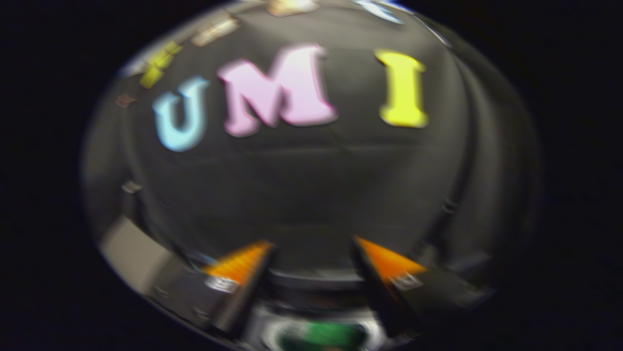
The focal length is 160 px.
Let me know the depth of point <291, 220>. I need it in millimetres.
642 mm, roughly.
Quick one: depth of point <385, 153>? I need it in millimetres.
Roughly 523 mm.
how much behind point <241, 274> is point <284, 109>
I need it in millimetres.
385 mm farther.
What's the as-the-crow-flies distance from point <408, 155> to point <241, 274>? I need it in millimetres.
About 622 mm apart.
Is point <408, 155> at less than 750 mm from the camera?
yes
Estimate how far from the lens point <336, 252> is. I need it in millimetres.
Roughly 688 mm from the viewpoint.
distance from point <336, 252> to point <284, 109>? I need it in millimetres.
Best guess: 719 mm.
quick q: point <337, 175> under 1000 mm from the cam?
yes
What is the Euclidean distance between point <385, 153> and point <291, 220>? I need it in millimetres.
~473 mm
